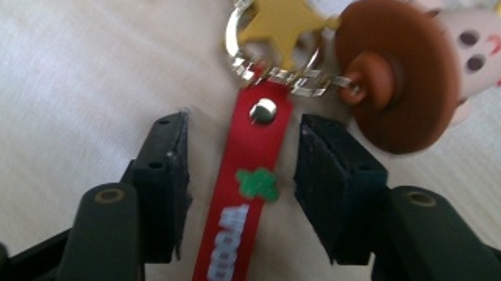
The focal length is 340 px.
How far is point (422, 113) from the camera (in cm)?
8.8
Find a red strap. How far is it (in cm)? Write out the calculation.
Pixel: (255, 139)
Opposite edges: (213, 195), (261, 208)
Apparent size = sqrt((261 - 213)^2 + (208 - 195)^2) = 50 px
Real size ≈ 1.6 cm
Depth = focal length * real size / apparent size = 340 * 1.6 / 50 = 10.9 cm
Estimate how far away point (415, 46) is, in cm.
8.5
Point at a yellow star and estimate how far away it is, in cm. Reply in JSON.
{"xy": [287, 17], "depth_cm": 10.1}
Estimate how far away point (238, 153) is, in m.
0.109
